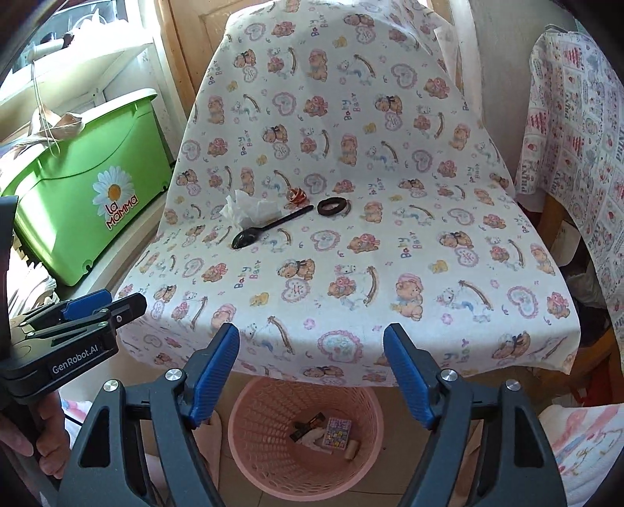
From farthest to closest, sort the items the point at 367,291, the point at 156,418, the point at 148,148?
1. the point at 148,148
2. the point at 367,291
3. the point at 156,418

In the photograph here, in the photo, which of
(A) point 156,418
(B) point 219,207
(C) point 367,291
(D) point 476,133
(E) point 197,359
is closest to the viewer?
(A) point 156,418

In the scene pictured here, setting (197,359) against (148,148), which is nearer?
(197,359)

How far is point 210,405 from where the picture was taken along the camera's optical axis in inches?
2.72

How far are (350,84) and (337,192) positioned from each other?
0.523ft

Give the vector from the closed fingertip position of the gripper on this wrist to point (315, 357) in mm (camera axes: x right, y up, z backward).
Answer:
(2, -38, -49)

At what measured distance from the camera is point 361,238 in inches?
9.73

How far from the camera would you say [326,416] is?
47.0 cm

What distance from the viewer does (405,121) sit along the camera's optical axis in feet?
0.90

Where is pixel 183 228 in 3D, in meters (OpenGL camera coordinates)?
(-0.220, 0.059, -0.368)

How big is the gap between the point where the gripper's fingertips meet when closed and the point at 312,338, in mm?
52

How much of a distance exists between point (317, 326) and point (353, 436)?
412 millimetres

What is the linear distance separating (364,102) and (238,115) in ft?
0.61

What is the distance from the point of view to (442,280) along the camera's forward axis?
7.32 inches

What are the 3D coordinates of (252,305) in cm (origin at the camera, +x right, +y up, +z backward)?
(-5.4, -3.9, -21.3)

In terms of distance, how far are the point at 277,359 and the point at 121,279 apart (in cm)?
37.3

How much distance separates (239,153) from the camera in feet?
1.12

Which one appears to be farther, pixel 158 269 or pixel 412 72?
pixel 158 269

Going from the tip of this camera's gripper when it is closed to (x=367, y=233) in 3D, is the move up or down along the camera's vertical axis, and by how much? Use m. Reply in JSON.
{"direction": "up", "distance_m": 0.068}

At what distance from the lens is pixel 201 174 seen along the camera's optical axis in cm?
34.8

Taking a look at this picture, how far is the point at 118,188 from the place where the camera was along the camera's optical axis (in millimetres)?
361

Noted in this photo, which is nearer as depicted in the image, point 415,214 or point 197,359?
point 197,359

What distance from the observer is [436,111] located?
0.790 ft

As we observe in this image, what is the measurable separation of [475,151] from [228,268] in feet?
1.22

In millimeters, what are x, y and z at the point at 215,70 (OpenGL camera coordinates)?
(-144, 286, -249)

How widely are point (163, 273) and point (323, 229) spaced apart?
0.22m

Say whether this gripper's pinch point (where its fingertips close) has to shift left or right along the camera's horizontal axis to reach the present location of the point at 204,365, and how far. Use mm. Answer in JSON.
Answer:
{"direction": "left", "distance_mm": 41}
